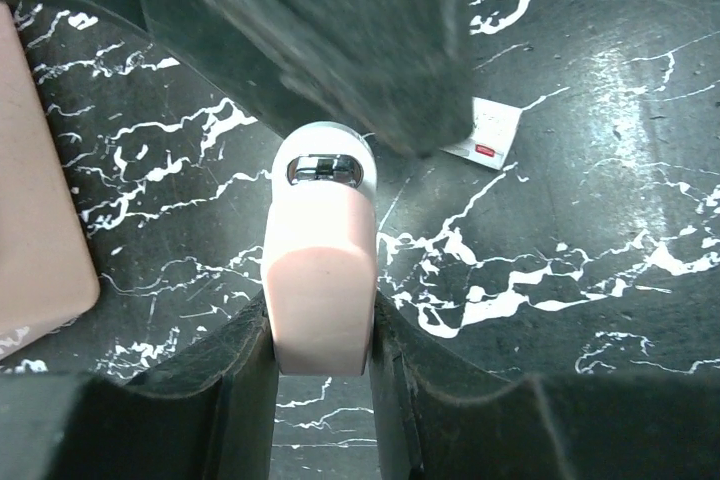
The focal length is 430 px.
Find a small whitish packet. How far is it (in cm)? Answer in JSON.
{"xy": [484, 147], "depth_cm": 18.4}
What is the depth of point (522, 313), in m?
0.200
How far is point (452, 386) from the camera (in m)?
0.068
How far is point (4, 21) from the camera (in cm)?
31.2
